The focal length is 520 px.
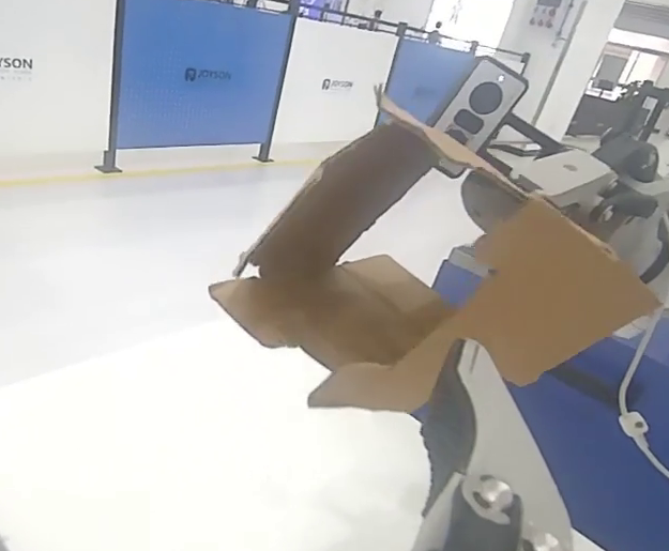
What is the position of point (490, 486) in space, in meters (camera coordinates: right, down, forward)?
(0.025, 0.034, 0.088)

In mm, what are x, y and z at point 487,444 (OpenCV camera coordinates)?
(28, 31, 101)

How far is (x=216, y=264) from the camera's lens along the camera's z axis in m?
2.532

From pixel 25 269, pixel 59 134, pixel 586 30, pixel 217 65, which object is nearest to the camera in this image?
pixel 25 269

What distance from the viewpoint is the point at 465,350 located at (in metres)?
0.128

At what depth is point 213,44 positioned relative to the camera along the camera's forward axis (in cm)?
346.4

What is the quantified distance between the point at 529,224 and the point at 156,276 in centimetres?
225.1

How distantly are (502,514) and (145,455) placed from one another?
0.470 m

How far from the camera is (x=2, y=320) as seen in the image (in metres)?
1.662

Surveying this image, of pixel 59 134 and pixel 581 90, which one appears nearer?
pixel 59 134

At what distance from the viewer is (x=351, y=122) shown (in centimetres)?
478.8

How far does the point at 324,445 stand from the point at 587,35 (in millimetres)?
6064

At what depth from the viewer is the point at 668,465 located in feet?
2.112

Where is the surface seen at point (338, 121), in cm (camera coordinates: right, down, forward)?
(2.3, -131.9, 467.2)

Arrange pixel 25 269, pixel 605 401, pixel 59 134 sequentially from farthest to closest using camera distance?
pixel 59 134 > pixel 25 269 > pixel 605 401

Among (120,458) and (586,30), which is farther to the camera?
(586,30)

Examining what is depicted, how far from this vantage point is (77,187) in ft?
9.635

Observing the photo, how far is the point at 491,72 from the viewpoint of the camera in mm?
333

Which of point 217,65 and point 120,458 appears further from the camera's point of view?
point 217,65

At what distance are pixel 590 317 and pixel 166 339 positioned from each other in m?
0.570

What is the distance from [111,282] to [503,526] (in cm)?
226.2

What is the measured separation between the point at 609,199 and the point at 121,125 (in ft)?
11.353

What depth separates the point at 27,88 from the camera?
2690mm
